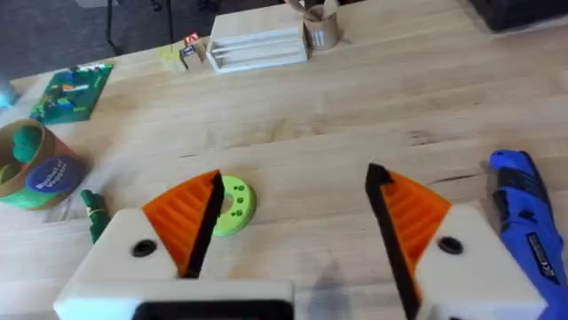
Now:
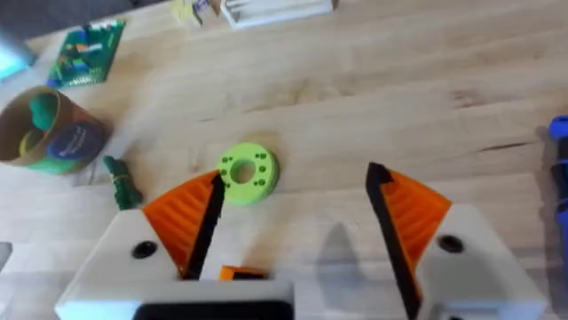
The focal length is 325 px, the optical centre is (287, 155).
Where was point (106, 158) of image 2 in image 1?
[83, 192]
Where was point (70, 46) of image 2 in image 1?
[56, 86]
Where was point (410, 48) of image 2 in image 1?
[373, 94]
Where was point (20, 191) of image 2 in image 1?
out of view
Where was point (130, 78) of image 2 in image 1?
[114, 117]
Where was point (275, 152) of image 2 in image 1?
[252, 185]
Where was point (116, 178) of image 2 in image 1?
[93, 211]
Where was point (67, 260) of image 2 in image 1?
[32, 298]
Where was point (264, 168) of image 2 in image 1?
[241, 199]
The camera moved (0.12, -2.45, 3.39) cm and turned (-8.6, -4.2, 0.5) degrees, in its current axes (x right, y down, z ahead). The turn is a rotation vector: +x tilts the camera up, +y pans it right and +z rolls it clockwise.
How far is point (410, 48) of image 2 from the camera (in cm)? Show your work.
Same point in image 1: (373, 94)
Lens distortion: small
Without the rotation = (373, 94) rotated by (8.6, 4.2, -0.5) degrees = (402, 39)
Disparity in y = 39 - 48 = -9 px, too small to triangulate
Estimated depth: about 47.4 cm
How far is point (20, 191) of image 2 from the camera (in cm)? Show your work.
Same point in image 1: out of view, so can't triangulate
Estimated depth: about 59.8 cm
